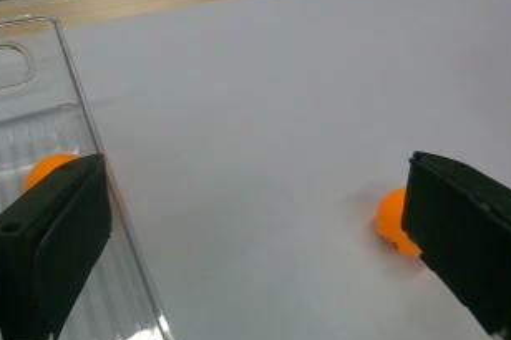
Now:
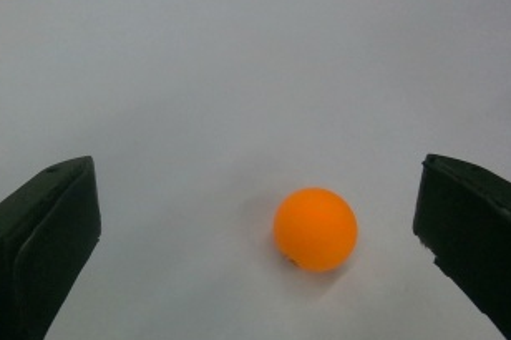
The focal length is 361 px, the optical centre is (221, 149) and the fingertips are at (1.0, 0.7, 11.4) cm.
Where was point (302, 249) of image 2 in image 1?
[398, 237]
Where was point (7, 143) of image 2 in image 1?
[157, 133]
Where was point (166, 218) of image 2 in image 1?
[284, 204]
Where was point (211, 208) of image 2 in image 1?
[320, 199]
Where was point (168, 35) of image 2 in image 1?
[273, 54]
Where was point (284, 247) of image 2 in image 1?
[385, 234]
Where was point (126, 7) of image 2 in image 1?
[237, 28]
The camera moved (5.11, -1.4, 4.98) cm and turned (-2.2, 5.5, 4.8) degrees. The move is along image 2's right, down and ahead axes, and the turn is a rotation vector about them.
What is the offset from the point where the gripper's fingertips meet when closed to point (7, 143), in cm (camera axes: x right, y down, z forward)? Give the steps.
Match in image 1: (157, 133)
Lens distortion: small
With the camera's turn undone = (157, 133) rotated by (2.2, -5.5, -4.8) degrees = (119, 126)
Shift in x = 119 - 7 = 112 px
Pixels from centre = 119 - 221 = -102 px
Depth = (focal length * move right - pixels from centre * move ahead) / shift = (361 * 5.11 - (-102) * 4.98) / 112 = (1844.71 - (-507.96)) / 112 = 2352.67 / 112 = 21.0 cm
Right of the camera = (x - centre x) * depth / focal length = (7 - 221) * 21.0 / 361 = -12.4 cm
Down from the camera = (y - centre y) * depth / focal length = (143 - 149) * 21.0 / 361 = -0.3 cm
From the fingertips = (right, down, depth) - fingertips = (-12.4, -0.3, 21.0) - (1.0, 0.7, 11.4) = (-13.4, -1.0, 9.6) cm
Between the fingers? no
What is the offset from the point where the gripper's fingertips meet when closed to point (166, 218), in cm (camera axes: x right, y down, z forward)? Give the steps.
Match in image 1: (284, 204)
Lens distortion: small
With the camera's turn undone = (284, 204) rotated by (2.2, -5.5, -4.8) degrees = (252, 185)
Shift in x = 252 - 166 = 86 px
Pixels from centre = 252 - 221 = 31 px
Depth = (focal length * move right - pixels from centre * move ahead) / shift = (361 * 5.11 - 31 * 4.98) / 86 = (1844.71 - 154.38) / 86 = 1690.33 / 86 = 19.7 cm
Right of the camera = (x - centre x) * depth / focal length = (166 - 221) * 19.7 / 361 = -3.0 cm
Down from the camera = (y - centre y) * depth / focal length = (218 - 149) * 19.7 / 361 = 3.8 cm
From the fingertips = (right, down, depth) - fingertips = (-3.0, 3.8, 19.7) - (1.0, 0.7, 11.4) = (-4.0, 3.1, 8.3) cm
Between the fingers? no
